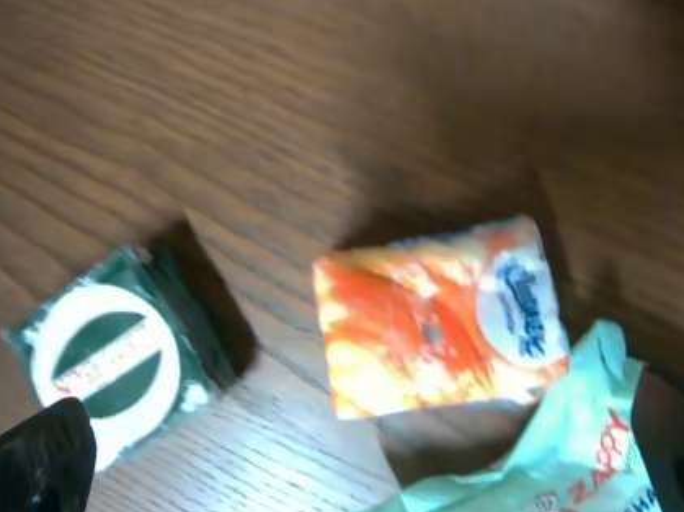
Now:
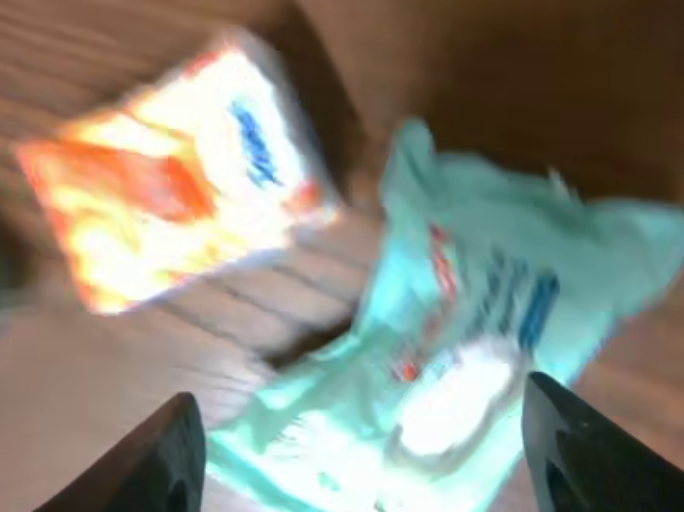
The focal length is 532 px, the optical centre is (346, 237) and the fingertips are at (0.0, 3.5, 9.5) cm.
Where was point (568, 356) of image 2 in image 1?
out of view
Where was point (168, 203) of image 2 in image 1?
[440, 344]
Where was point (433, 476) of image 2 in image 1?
out of view
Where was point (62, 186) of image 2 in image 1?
[345, 309]
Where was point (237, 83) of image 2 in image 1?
[520, 261]
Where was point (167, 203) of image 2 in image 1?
[439, 344]
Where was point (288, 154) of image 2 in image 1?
[554, 328]
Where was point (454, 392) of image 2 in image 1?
out of view
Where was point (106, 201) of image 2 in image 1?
[385, 331]
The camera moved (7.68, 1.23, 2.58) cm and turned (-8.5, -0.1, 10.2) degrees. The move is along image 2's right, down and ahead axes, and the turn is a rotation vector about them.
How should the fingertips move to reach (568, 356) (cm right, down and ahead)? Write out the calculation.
Same point in image 1: out of view, so can't triangulate
Depth ≈ 12.5 cm
Right of the camera = (x − centre x) × depth / focal length = (568 − 346) × 12.5 / 532 = 5.2 cm
Down from the camera = (y − centre y) × depth / focal length = (356 − 237) × 12.5 / 532 = 2.8 cm
From the fingertips = (right, down, depth) − fingertips = (5.2, 2.8, 12.5) − (0.0, 3.5, 9.5) = (5.2, -0.7, 3.0) cm
Between the fingers? no
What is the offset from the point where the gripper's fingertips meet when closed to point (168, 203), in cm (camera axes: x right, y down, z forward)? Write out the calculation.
Same point in image 1: (440, 344)
Lens distortion: small
Corrected for the turn = (440, 344) rotated by (8.5, 0.1, -10.2) degrees = (450, 246)
Shift in x = 450 − 168 = 282 px
Pixels from centre = 450 − 346 = 104 px
Depth = (focal length × move right − pixels from centre × move ahead) / shift = (532 × 7.68 − 104 × 2.58) / 282 = (4085.76 − 268.32) / 282 = 3817.44 / 282 = 13.5 cm
Right of the camera = (x − centre x) × depth / focal length = (168 − 346) × 13.5 / 532 = -4.5 cm
Down from the camera = (y − centre y) × depth / focal length = (203 − 237) × 13.5 / 532 = -0.9 cm
From the fingertips = (right, down, depth) − fingertips = (-4.5, -0.9, 13.5) − (0.0, 3.5, 9.5) = (-4.5, -4.4, 4.0) cm
Between the fingers? no
